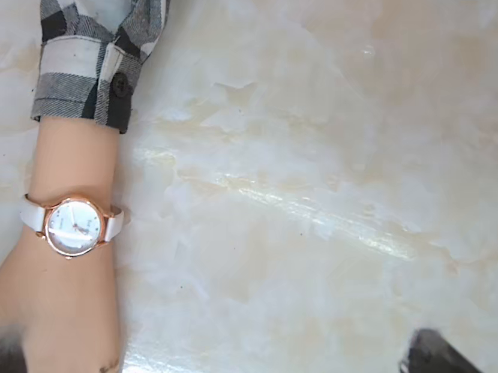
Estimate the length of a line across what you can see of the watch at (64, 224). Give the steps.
Physical size ~ 5.2 cm
Opposite edges: (22, 211), (111, 239)
Size in the image = sqrt((111 - 22)**2 + (239 - 211)**2) = 93 px
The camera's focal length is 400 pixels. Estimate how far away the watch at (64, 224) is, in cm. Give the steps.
Depth = focal length * physical size / size in the image = 400 * 5.2 / 93 = 22.4 cm
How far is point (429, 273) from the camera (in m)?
0.267
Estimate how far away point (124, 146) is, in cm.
26.5
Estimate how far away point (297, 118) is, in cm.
27.2
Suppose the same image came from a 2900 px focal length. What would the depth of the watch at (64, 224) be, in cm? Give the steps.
Depth = focal length * physical size / size in the image = 2900 * 5.2 / 93 = 162.2 cm
